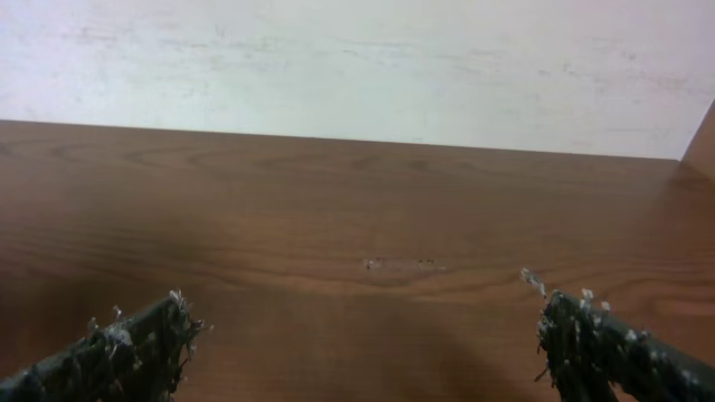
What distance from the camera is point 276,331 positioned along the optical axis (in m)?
0.286

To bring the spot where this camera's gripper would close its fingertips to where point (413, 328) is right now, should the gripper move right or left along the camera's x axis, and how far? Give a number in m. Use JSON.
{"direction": "right", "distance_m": 0.049}

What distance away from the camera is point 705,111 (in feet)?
1.883

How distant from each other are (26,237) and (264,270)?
25.0 cm

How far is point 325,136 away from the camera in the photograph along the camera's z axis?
614 mm

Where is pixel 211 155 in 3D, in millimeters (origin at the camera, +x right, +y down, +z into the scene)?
(-213, -65, 540)

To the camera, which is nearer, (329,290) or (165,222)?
(329,290)

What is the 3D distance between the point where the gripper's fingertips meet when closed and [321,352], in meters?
0.196

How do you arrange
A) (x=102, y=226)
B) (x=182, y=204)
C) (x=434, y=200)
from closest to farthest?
1. (x=102, y=226)
2. (x=182, y=204)
3. (x=434, y=200)

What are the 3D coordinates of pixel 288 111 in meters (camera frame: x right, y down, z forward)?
(-0.107, -0.144, 0.593)

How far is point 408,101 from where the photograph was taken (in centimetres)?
58.0

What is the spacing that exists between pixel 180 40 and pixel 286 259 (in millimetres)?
401

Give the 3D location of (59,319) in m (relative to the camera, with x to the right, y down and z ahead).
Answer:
(-0.232, 0.095, 0.283)

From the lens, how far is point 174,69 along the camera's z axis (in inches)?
22.19

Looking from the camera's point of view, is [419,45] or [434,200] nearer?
[434,200]

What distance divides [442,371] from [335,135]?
16.93 inches

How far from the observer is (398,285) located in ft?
1.101

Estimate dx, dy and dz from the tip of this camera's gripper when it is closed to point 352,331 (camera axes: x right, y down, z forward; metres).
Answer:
(-0.001, 0.071, 0.195)

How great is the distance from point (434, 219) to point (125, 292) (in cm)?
32.1

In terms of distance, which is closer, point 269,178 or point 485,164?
point 269,178

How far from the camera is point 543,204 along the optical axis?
47.2 cm

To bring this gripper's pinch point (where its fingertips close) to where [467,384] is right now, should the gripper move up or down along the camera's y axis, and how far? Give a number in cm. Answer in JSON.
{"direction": "down", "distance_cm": 9.7}

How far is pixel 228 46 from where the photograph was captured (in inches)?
21.41

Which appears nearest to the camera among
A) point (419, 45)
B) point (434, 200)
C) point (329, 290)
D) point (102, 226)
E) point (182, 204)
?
point (329, 290)

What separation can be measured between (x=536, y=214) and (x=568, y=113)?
0.782 feet

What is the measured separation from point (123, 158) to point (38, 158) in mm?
112

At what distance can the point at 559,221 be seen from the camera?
0.440 meters
